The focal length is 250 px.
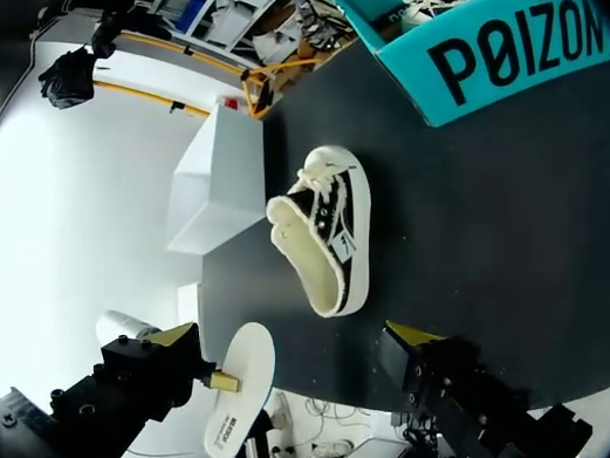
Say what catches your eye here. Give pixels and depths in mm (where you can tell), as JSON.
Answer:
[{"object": "white box", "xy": [221, 178], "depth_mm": 490}, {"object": "teal box", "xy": [501, 50]}, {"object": "insole", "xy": [238, 402], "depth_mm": 273}, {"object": "shoe", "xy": [326, 238], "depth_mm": 297}]

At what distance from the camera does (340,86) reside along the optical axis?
1.434ft

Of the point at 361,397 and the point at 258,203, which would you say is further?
the point at 258,203

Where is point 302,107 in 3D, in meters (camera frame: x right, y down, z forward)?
(-0.003, -0.277, 0.516)

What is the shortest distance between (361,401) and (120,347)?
13.65 inches

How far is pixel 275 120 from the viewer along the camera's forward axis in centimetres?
59.1

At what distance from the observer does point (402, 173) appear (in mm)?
320

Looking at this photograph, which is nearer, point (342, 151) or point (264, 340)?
point (264, 340)

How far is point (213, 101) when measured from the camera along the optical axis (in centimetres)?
208.9

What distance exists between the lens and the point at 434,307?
25.6 cm

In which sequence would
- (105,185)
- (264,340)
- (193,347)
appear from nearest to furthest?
(193,347)
(264,340)
(105,185)

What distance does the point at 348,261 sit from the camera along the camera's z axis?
313 mm

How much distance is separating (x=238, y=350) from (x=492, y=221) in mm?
369

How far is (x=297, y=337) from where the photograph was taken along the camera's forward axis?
1.354 ft

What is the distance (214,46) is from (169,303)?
2.201m

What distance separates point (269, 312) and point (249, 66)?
2.445 m

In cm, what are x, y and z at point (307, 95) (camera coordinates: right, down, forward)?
(0.9, -30.7, 51.1)

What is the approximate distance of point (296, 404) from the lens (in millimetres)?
1339
